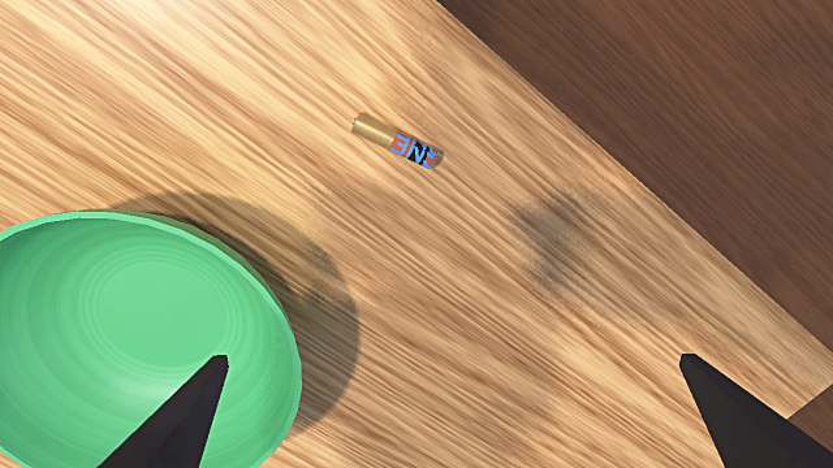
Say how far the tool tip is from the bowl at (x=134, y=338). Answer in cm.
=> 27.2 centimetres
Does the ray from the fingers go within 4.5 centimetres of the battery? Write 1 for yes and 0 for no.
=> 1
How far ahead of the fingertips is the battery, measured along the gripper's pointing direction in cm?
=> 18.0 centimetres
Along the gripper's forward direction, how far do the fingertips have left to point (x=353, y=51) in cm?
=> 19.1 centimetres
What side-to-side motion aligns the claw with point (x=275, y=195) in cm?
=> 8.1 centimetres left
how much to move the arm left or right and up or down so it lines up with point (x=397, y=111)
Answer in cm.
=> 1.6 centimetres left, 0.5 centimetres up
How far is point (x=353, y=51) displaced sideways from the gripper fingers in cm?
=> 3.7 centimetres left
